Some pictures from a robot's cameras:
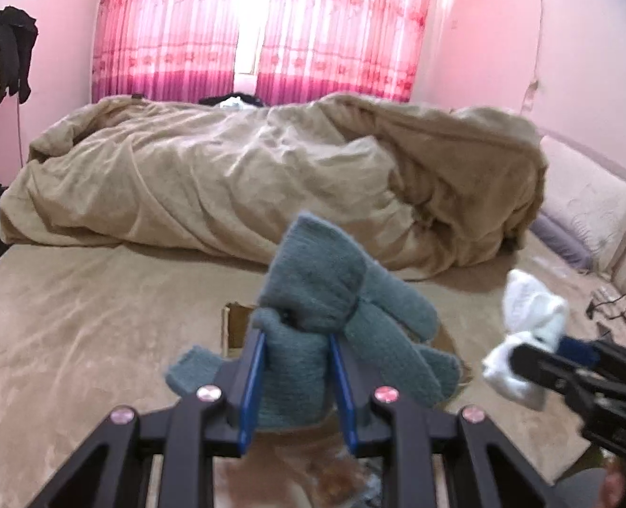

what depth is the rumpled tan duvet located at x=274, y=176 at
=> 44.6 cm
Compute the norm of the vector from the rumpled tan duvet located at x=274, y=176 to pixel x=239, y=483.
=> 41.3 cm
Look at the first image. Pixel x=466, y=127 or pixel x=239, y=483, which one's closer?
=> Pixel x=239, y=483
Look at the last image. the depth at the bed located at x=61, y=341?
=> 24.9 cm
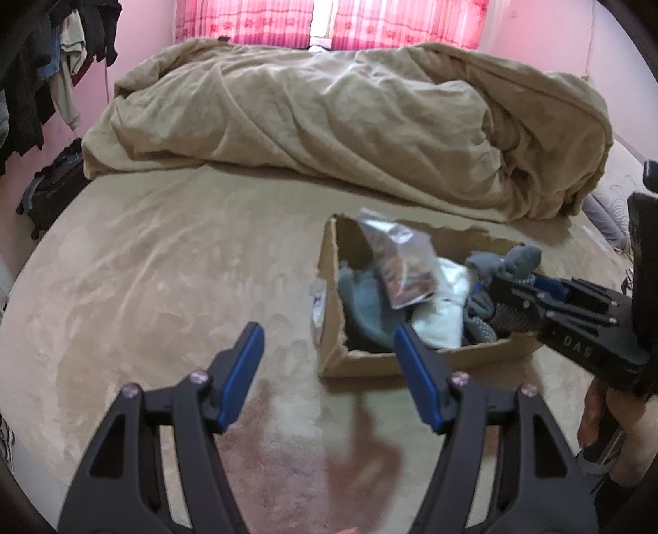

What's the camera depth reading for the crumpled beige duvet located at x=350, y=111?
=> 31.7 cm
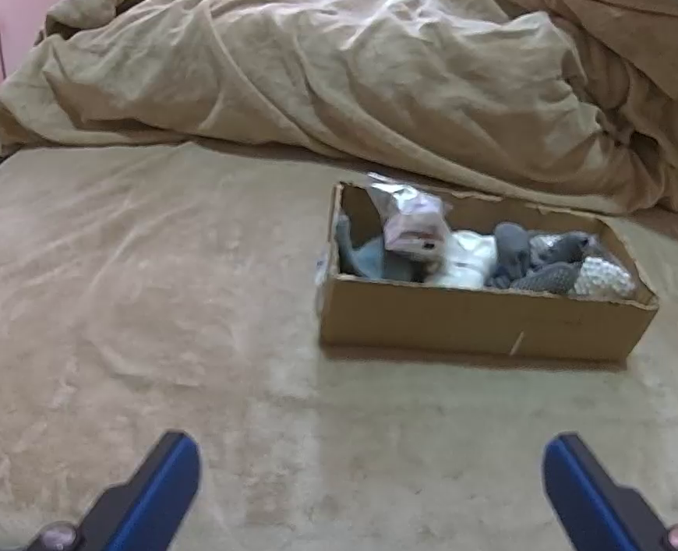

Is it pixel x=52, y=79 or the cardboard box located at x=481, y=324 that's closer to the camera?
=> The cardboard box located at x=481, y=324
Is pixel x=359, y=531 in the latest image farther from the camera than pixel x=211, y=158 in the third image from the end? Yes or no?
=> No
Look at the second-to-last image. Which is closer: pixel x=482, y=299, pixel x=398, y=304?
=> Pixel x=398, y=304
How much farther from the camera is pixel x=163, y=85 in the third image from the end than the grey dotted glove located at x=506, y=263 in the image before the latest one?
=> 185.5 cm
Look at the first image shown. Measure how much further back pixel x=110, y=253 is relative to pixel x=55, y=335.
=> 16.5 cm
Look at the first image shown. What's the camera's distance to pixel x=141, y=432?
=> 6.0 cm
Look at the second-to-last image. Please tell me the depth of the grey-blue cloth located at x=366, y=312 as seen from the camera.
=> 16.5 cm
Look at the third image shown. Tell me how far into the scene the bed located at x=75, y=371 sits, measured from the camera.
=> 31.0 cm
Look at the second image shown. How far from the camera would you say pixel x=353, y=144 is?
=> 33.9 cm
